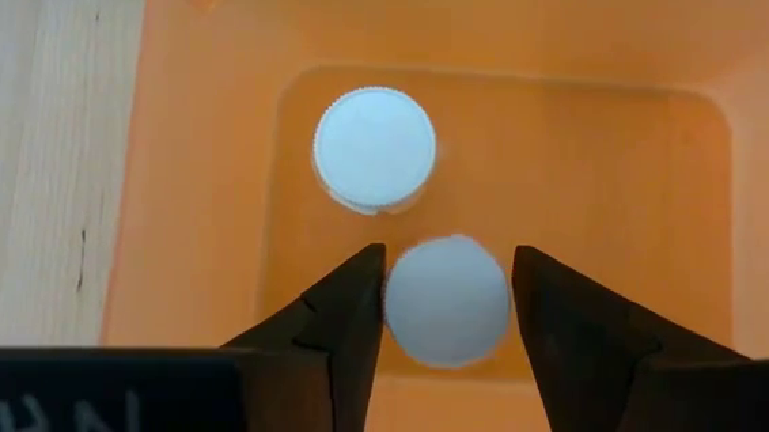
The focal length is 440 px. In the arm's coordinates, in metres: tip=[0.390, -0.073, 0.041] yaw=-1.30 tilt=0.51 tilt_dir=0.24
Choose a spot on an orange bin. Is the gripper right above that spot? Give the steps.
Orange bin: at (614, 67)
Going straight down, the gripper lands at: (451, 268)
Offset right in the picture ~ 0.060 m
Offset up in the picture ~ 0.068 m
Picture right, in the arm's axes = (cos(yaw), sin(yaw)) = (cos(-1.30), sin(-1.30)) = (0.267, -0.964)
Picture up, in the arm's axes = (-sin(yaw), cos(yaw)) = (0.964, 0.267)
Move = offset right * picture right + offset up * picture up = 0.060 * (0.267, -0.964) + 0.068 * (0.964, 0.267) = (0.082, -0.040) m
New position = tip + move = (0.390, -0.073) + (0.082, -0.040) = (0.472, -0.113) m
Distance to move = sqrt(0.082**2 + (-0.040)**2) = 0.091 m
Lined up (within 0.02 m)? 0.091 >= 0.02, so no
